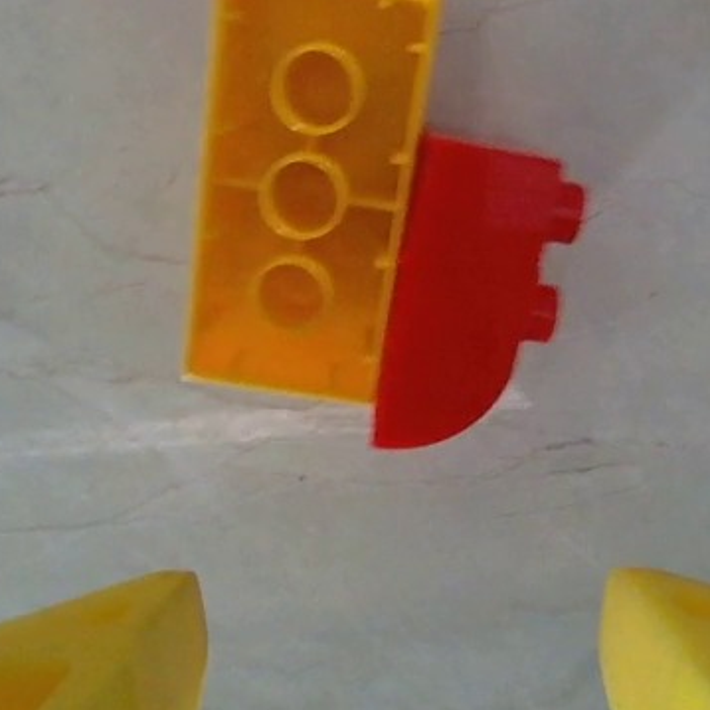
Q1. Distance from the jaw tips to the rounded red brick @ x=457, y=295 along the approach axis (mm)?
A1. Along the gripper's pointing direction, the rounded red brick @ x=457, y=295 lies ahead of the fingertips by 34 millimetres.

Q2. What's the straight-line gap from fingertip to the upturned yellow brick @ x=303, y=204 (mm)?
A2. The distance separating the upturned yellow brick @ x=303, y=204 from the fingertips is 60 millimetres.

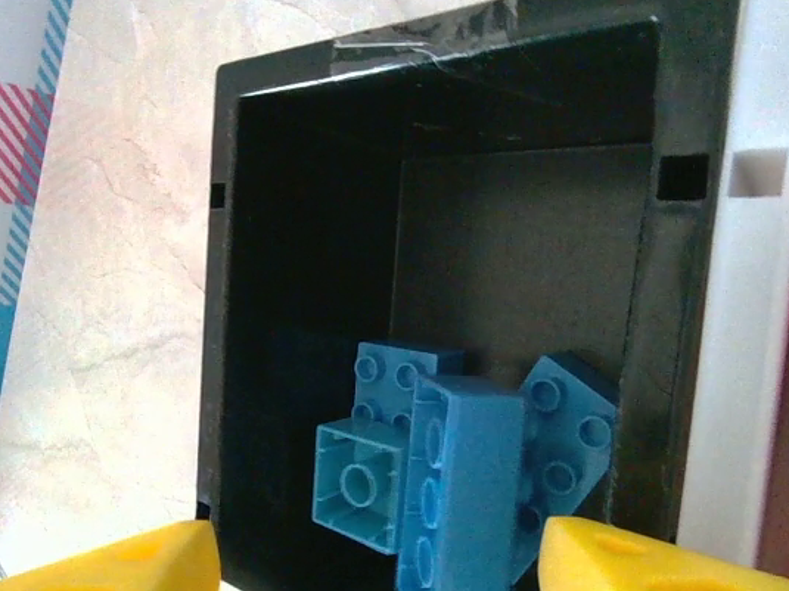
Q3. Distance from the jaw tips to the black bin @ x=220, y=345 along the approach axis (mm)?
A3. Along the gripper's pointing direction, the black bin @ x=220, y=345 lies ahead of the fingertips by 73 millimetres.

